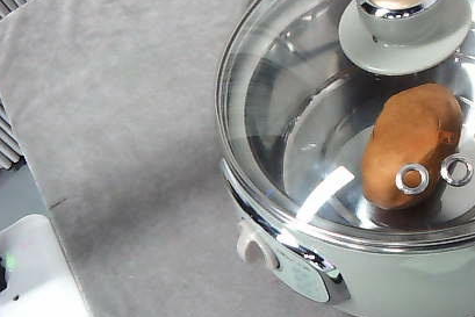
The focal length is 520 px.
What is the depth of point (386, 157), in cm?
33.2
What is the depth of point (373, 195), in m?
0.35
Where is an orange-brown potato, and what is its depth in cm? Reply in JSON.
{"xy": [417, 125], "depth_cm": 33.2}
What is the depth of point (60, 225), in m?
0.50
